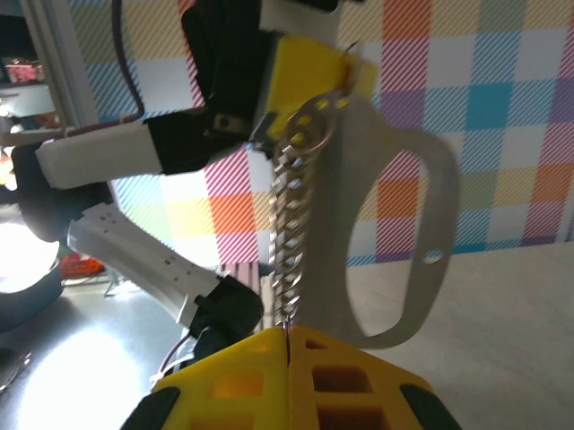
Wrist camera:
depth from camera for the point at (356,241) 77.7 cm
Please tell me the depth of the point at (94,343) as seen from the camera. 57.4 cm
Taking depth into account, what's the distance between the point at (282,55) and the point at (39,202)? 36.6 cm
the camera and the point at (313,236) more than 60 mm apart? yes
